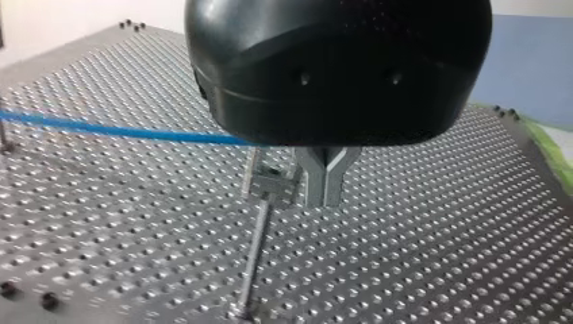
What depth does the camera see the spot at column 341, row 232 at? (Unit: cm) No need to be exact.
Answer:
40 centimetres
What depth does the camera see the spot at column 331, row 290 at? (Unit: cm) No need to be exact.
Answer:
34 centimetres
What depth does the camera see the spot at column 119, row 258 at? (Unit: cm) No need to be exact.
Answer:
32 centimetres
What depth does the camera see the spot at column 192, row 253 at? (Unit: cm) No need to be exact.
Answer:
34 centimetres
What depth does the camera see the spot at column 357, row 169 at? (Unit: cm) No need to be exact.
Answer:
51 centimetres
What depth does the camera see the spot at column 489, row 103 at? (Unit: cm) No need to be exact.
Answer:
86 centimetres
